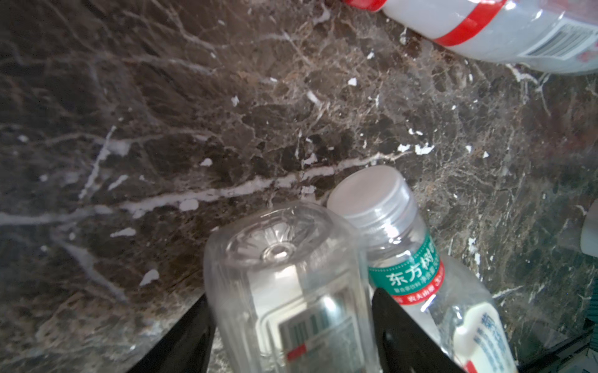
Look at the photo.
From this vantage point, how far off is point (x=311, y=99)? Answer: Roughly 118 mm.
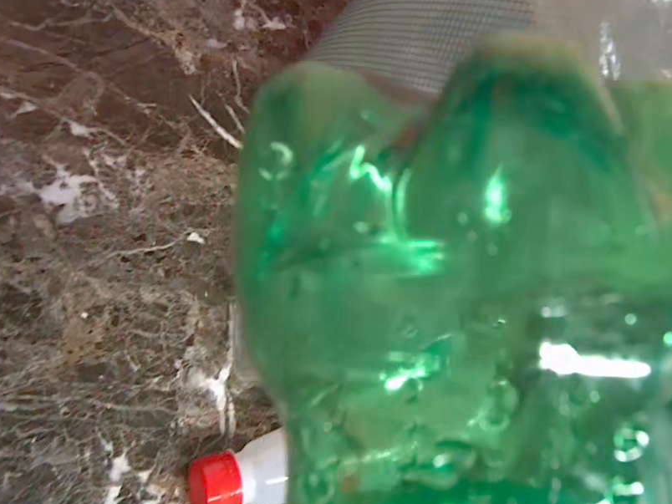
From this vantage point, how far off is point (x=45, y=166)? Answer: Roughly 330 mm.
